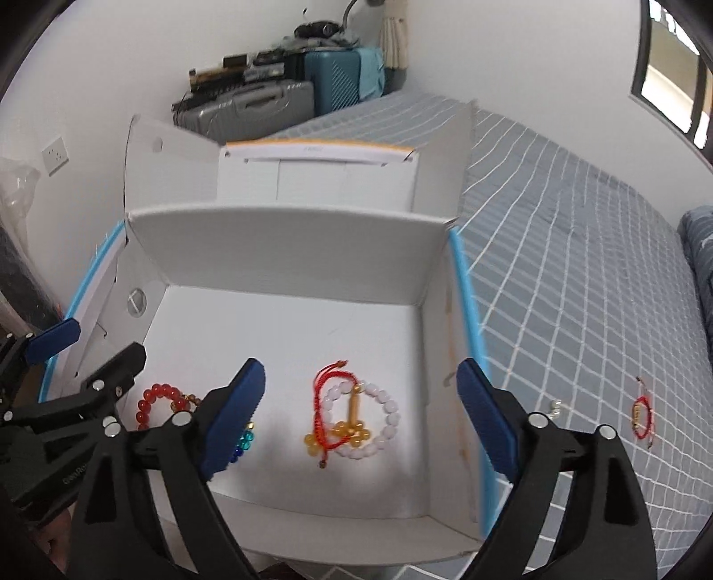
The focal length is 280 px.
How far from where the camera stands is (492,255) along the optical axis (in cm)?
38.8

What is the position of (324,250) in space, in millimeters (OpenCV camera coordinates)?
(-36, -37, 245)

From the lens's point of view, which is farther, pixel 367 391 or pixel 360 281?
pixel 360 281

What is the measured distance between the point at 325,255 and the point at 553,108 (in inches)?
43.88

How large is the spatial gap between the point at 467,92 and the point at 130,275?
1257mm

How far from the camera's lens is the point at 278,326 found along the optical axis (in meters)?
0.277

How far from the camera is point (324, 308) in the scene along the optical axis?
29.5 cm

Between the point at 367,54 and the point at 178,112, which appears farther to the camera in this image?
the point at 367,54

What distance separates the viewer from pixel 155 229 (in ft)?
0.723

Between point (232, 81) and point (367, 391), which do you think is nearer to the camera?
point (367, 391)

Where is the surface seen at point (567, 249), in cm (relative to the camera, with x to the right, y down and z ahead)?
(41.0, -8.3, 43.8)

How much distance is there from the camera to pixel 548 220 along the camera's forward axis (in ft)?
1.631

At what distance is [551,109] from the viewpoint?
0.702 m

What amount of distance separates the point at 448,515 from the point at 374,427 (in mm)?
105

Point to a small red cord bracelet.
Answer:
(641, 414)

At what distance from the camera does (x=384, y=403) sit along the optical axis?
236mm

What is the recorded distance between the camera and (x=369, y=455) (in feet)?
0.676

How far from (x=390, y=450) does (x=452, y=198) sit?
229 mm
